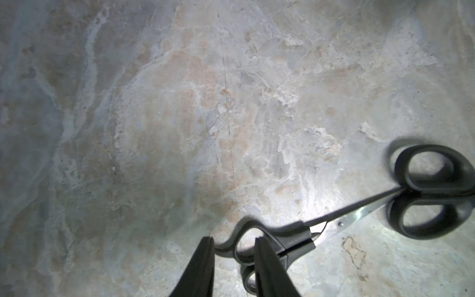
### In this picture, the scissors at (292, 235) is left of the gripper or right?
right

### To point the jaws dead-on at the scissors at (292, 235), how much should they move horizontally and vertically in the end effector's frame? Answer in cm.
4.6 cm right; 2.6 cm down

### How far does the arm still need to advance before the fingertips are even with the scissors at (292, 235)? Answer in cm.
about 2.6 cm

